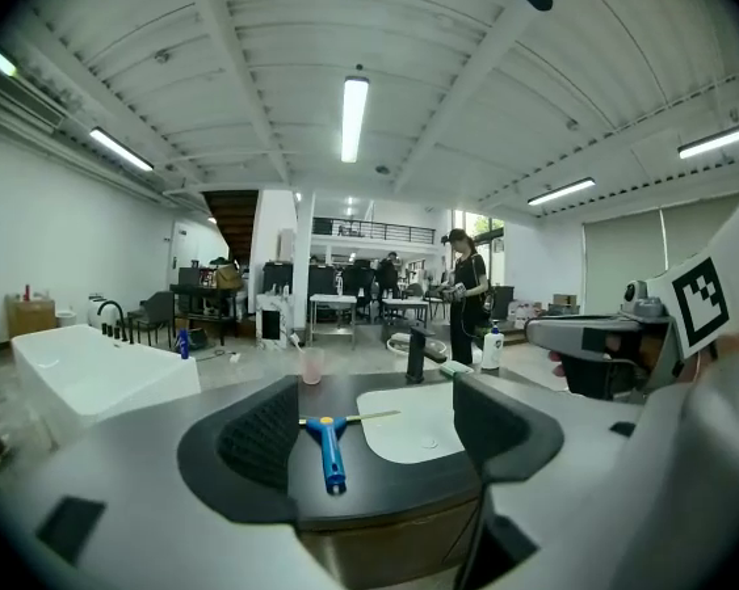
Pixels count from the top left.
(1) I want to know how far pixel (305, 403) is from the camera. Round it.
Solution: approx. 53 cm
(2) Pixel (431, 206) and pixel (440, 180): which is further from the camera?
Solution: pixel (431, 206)
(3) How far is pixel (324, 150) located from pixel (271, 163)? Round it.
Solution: approx. 106 cm
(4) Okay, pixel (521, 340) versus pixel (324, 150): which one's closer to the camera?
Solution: pixel (324, 150)
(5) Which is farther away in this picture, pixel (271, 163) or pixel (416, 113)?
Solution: pixel (271, 163)
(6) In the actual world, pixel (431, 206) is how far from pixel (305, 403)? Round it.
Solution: approx. 422 cm
